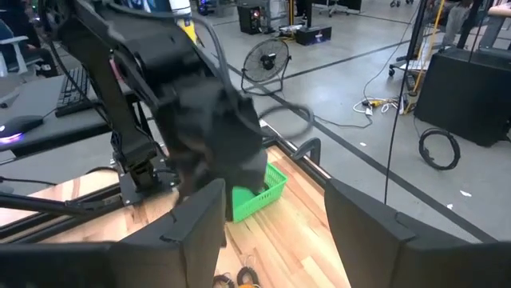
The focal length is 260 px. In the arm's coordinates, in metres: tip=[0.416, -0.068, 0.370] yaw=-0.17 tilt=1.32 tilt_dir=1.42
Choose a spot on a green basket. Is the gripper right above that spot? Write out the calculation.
Green basket: pixel (249, 203)
Where the gripper would land: below the image
Gap right in the image ≈ -0.049 m
Gap up in the image ≈ 0.295 m
Image right, in the arm's axes = (cos(yaw), sin(yaw)) = (cos(-0.17), sin(-0.17)) = (0.986, -0.169)
Image up, in the arm's axes = (-sin(yaw), cos(yaw)) = (0.169, 0.986)
Move = gap right × image right + gap up × image up = -0.049 × (0.986, -0.169) + 0.295 × (0.169, 0.986) = (0.002, 0.299) m
Target = tip + move = (0.416, -0.068) + (0.002, 0.299) = (0.418, 0.231) m
Distance to move = √(0.002² + 0.299²) = 0.299 m
Lined up (within 0.02 m)? 0.299 ≥ 0.02, so no
